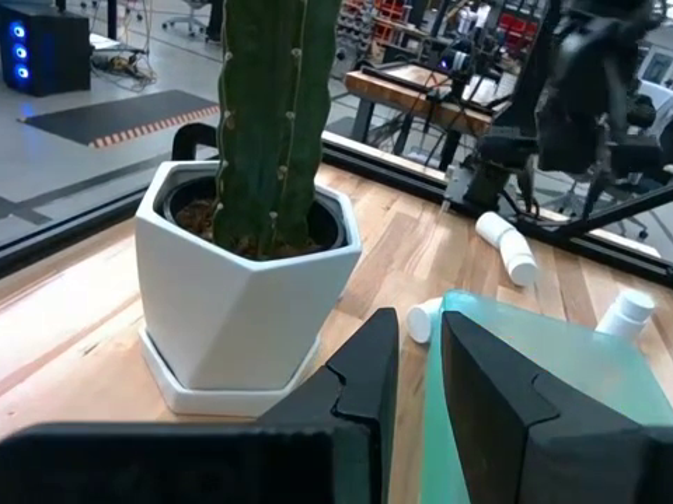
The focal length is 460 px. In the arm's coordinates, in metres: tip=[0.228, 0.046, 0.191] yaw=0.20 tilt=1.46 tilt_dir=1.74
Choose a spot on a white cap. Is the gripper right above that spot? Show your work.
White cap: at (425, 312)
Where the gripper would land: below the image
Offset right in the image ~ 0.071 m
Offset up in the image ~ 0.264 m
Image right, in the arm's axes = (cos(yaw), sin(yaw)) = (cos(0.20), sin(0.20)) = (0.980, 0.199)
Image up, in the arm's axes = (-sin(yaw), cos(yaw)) = (-0.199, 0.980)
Move = offset right * image right + offset up * image up = 0.071 * (0.980, 0.199) + 0.264 * (-0.199, 0.980) = (0.017, 0.273) m
New position = tip + move = (0.228, 0.046) + (0.017, 0.273) = (0.245, 0.319) m
Length of the move = sqrt(0.017**2 + 0.273**2) = 0.274 m
Lined up (within 0.02 m)? 0.274 >= 0.02, so no
